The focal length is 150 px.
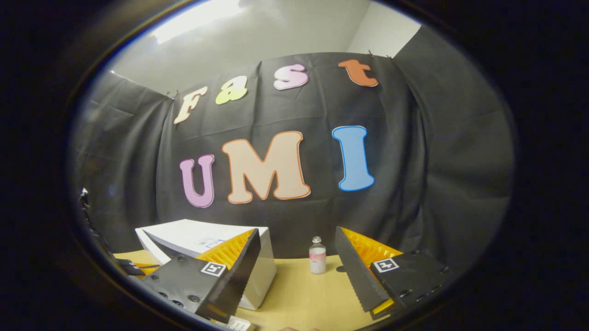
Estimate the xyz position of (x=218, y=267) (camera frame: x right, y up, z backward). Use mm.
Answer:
(-48, -71, -64)

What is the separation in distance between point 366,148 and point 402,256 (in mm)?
590

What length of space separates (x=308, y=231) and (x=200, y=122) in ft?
2.871

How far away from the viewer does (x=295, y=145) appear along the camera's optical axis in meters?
0.597

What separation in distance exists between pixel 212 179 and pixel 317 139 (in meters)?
0.528

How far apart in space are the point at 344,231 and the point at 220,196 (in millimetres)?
635

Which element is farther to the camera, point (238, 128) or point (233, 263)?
point (238, 128)

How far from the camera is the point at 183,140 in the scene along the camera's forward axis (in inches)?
27.66

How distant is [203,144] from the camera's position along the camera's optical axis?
0.667m

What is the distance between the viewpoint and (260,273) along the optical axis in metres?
0.302

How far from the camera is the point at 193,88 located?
0.782 metres

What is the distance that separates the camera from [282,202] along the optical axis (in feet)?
1.913

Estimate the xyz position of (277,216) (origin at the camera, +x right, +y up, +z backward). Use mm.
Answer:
(-72, -224, -581)

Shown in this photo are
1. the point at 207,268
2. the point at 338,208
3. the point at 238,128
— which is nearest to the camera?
the point at 207,268

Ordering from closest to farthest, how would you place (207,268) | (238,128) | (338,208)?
(207,268), (338,208), (238,128)

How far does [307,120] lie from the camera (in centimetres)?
60.9

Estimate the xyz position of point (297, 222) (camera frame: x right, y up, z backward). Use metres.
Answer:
(0.012, -0.251, -0.573)

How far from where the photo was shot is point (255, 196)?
59.5cm

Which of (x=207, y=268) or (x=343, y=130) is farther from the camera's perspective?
(x=343, y=130)

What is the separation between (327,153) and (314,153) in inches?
2.08

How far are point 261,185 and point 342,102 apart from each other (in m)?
0.564

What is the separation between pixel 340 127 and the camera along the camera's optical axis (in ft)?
1.941
